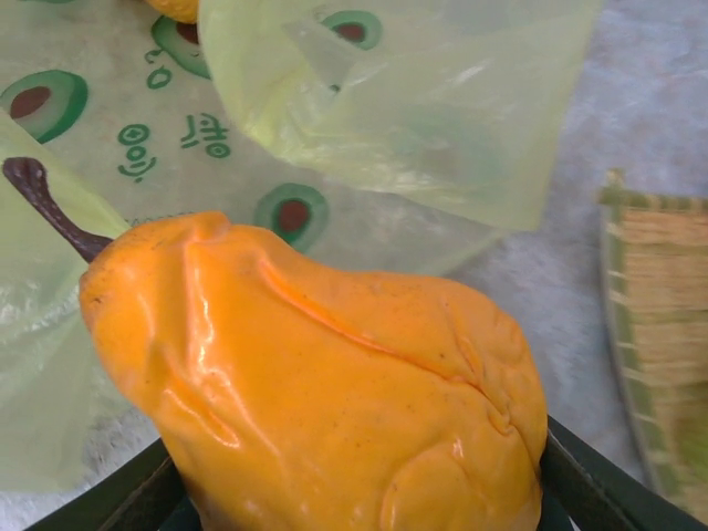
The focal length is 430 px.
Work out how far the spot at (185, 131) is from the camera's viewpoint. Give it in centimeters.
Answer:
The spot at (185, 131) sits about 23.1 centimeters away.
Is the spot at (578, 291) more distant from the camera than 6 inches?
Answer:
Yep.
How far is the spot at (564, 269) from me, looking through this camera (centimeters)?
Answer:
22.1 centimeters.
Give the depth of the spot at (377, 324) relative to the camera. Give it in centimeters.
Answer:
About 7.4 centimeters.
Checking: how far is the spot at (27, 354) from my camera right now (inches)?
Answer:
6.8 inches or so.
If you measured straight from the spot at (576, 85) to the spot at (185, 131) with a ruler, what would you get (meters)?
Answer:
approx 0.238 meters
